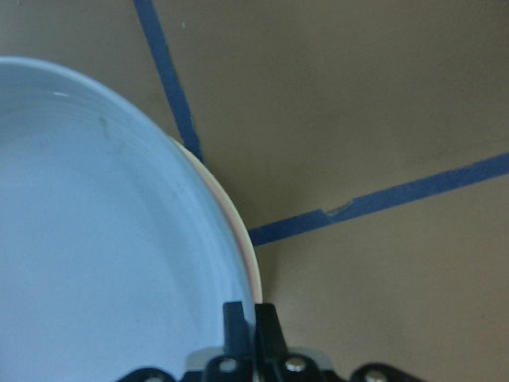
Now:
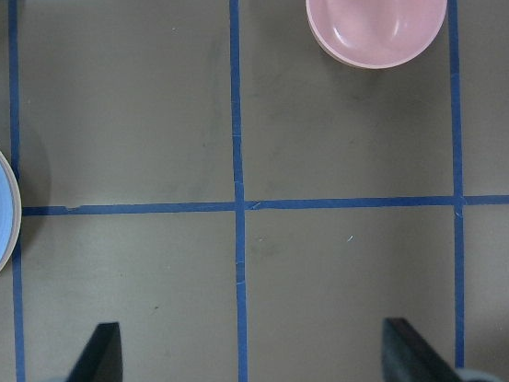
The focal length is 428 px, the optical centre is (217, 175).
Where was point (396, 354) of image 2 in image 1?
on the gripper
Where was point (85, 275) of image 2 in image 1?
[405, 336]
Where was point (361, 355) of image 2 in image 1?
out of view
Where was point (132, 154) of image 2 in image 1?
[439, 55]
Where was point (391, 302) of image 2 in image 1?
out of view
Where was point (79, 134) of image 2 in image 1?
[308, 54]
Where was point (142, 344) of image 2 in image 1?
out of view
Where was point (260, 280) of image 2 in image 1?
out of view
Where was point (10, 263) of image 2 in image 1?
hidden
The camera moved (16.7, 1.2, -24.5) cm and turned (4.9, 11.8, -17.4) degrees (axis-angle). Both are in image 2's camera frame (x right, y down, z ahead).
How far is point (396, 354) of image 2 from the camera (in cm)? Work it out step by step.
Match in image 1: it moves with the camera, so can't triangulate
Depth by eye ~ 13.4 cm
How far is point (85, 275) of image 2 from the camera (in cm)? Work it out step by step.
Match in image 1: (405, 336)
Lens distortion: small
With the camera's turn undone = (405, 336) rotated by (-4.9, -11.8, 17.4) degrees = (254, 405)
Shift in x = 254 - 85 = 169 px
Pixels from centre = 254 - 217 = 37 px
Depth = (focal length * move right - pixels from centre * move ahead) / shift = (428 * 16.7 - 37 * (-24.5)) / 169 = (7147.6 - (-906.5)) / 169 = 8054.1 / 169 = 47.7 cm
